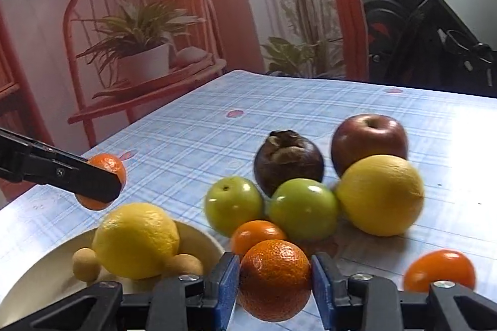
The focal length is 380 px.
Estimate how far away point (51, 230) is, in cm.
35.5
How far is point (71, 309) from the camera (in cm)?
7.5
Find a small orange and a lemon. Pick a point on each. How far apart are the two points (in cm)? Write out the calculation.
Small orange: pixel (274, 271), depth ≈ 13.6 cm
Lemon: pixel (379, 194), depth ≈ 23.2 cm
Difference across the image ≈ 7.2 cm
Depth difference = 23.2 - 13.6 = 9.6 cm
Total distance = √(difference across the image² + depth difference²) = √(7.2² + 9.6²) = 12.0 cm
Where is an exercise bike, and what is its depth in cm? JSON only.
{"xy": [421, 45], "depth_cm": 109.3}
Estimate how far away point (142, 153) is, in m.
0.47
